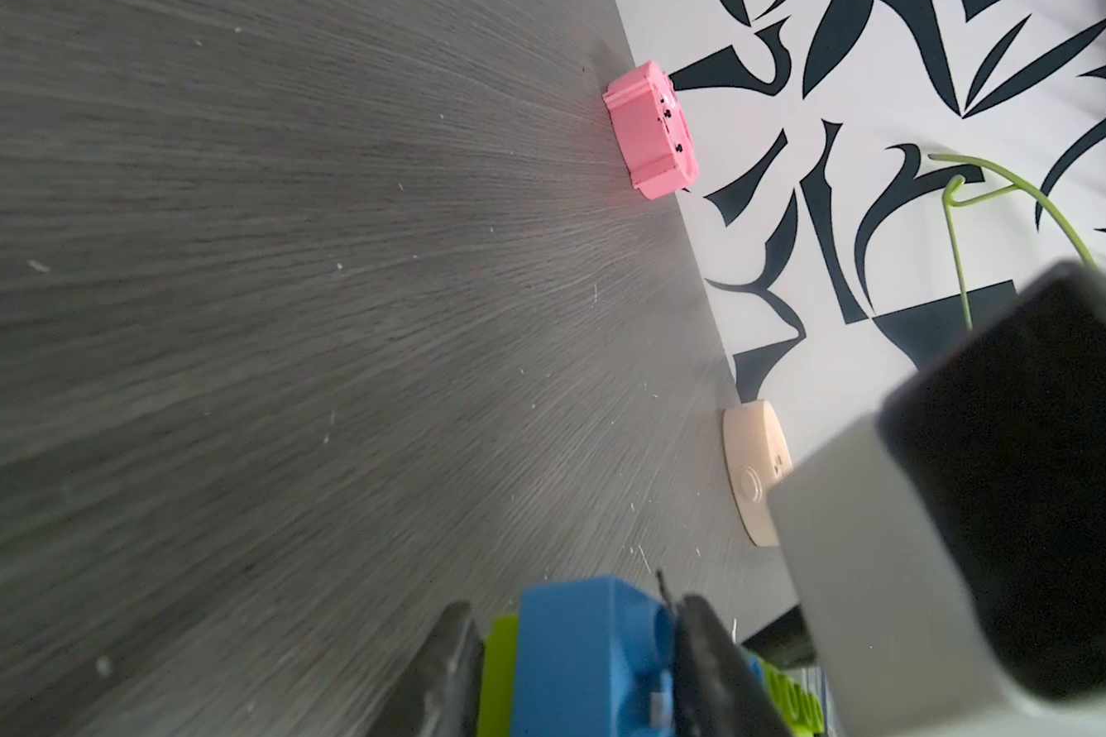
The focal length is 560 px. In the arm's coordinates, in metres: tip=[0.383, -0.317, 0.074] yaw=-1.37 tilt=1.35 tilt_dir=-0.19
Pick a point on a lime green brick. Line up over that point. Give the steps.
Lime green brick: pixel (493, 717)
Going straight down, the gripper lands at: (323, 660)
Offset right in the image ≈ -0.012 m (measured parallel to the ground, though from here the point appears right of the landing spot)
Offset up in the image ≈ -0.012 m
Image right, in the arm's axes = (cos(yaw), sin(yaw)) = (cos(-1.37), sin(-1.37)) = (0.199, -0.980)
Image up, in the arm's axes = (-sin(yaw), cos(yaw)) = (0.980, 0.199)
Move = offset right · image right + offset up · image up = -0.012 · (0.199, -0.980) + (-0.012) · (0.980, 0.199) = (-0.014, 0.009) m
New position = tip + move = (0.383, -0.317) + (-0.014, 0.009) = (0.369, -0.308) m
Length of the move = √((-0.014)² + 0.009²) = 0.017 m
Lined up already (within 0.02 m)? 0.017 < 0.02, so yes
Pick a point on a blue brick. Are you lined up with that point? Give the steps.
Blue brick: pixel (580, 735)
Going straight down, the gripper lands at: (323, 660)
Offset right in the image ≈ -0.013 m (measured parallel to the ground, though from here the point appears right of the landing spot)
Offset up in the image ≈ -0.015 m
Image right, in the arm's axes = (cos(yaw), sin(yaw)) = (cos(-1.37), sin(-1.37)) = (0.199, -0.980)
Image up, in the arm's axes = (-sin(yaw), cos(yaw)) = (0.980, 0.199)
Move = offset right · image right + offset up · image up = -0.013 · (0.199, -0.980) + (-0.015) · (0.980, 0.199) = (-0.017, 0.010) m
New position = tip + move = (0.383, -0.317) + (-0.017, 0.010) = (0.366, -0.307) m
Length of the move = √((-0.017)² + 0.010²) = 0.01972 m
Lined up (within 0.02 m)? 0.01972 < 0.02, so yes
